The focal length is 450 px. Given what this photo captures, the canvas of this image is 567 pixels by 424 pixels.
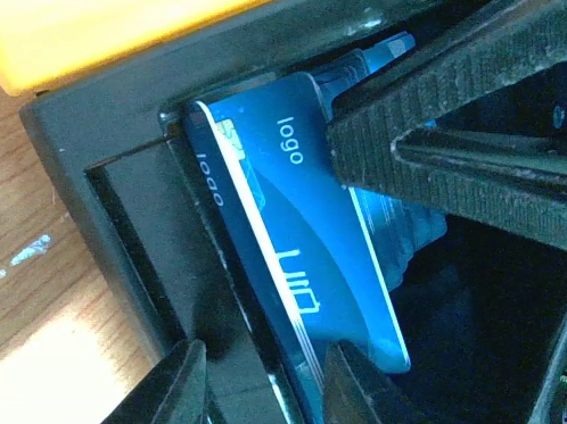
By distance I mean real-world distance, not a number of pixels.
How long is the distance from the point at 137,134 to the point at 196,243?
0.024 m

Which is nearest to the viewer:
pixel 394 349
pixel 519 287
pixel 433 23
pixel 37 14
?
pixel 37 14

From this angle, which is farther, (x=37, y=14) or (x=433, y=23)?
(x=433, y=23)

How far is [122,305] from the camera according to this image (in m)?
0.095

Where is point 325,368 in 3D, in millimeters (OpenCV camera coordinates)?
(9, 34, 97)

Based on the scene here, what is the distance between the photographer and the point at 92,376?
0.116m

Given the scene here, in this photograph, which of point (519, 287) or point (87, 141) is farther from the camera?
point (519, 287)

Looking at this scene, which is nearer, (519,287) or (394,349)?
(394,349)

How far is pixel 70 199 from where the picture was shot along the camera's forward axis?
85mm

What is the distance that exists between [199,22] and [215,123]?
0.017 meters

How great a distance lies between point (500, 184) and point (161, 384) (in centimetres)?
6.9

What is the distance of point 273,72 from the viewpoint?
0.081 m

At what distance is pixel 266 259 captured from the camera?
8.8 cm

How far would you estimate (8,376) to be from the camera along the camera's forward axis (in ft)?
0.334

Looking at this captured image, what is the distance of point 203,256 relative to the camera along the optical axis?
0.288 feet

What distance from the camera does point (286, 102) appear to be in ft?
0.288

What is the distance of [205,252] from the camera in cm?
8.7

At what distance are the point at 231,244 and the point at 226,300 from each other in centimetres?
1.2

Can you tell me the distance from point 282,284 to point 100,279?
0.183 feet

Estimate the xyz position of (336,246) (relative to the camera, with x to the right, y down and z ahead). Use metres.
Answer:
(0.011, 0.007, 0.095)

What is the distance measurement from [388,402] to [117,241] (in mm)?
57

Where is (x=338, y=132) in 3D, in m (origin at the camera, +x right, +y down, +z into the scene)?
(0.011, -0.016, 0.089)

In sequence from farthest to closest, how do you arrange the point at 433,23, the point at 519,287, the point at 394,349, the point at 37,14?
1. the point at 519,287
2. the point at 433,23
3. the point at 394,349
4. the point at 37,14
